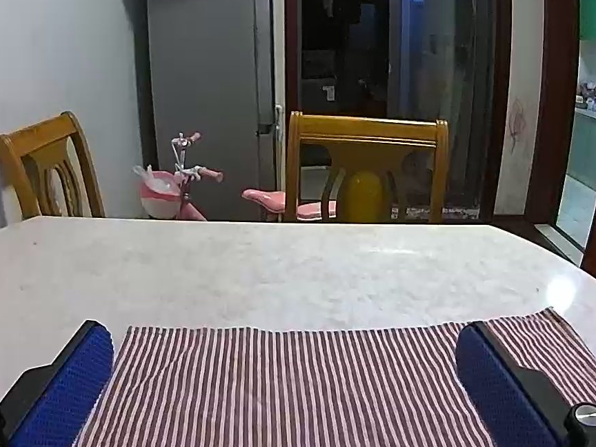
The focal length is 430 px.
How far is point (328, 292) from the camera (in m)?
0.619
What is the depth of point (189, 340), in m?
0.509
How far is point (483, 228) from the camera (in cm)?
83.6
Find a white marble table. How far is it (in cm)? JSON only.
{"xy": [216, 269], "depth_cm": 68.3}
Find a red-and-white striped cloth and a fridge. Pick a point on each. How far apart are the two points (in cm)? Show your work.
Red-and-white striped cloth: pixel (305, 434), depth: about 36.9 cm
Fridge: pixel (209, 83), depth: about 186.5 cm
Gap across the image: about 84.9 cm
Depth gap = 186.5 - 36.9 = 149.6 cm
Distance = sqrt(gap across the image^2 + depth gap^2) = sqrt(84.9^2 + 149.6^2) = 172.0 cm
